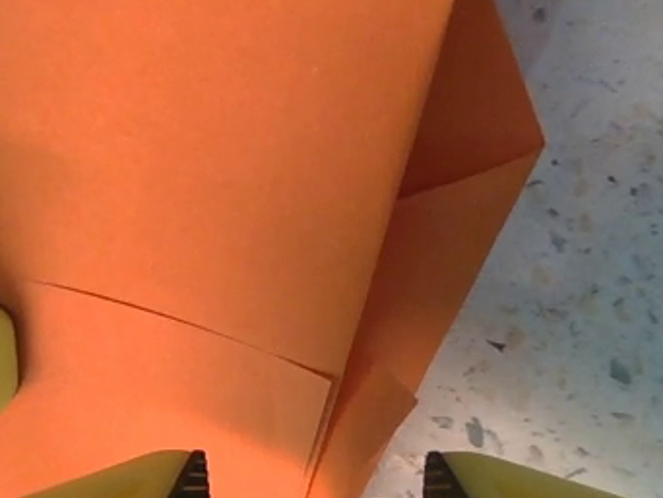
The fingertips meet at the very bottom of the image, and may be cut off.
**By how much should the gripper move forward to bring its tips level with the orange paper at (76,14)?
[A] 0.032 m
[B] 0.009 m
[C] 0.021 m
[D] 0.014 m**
[A]

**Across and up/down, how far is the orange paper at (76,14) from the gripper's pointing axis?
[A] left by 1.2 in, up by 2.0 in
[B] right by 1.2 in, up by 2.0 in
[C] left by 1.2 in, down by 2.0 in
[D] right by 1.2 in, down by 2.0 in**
[A]

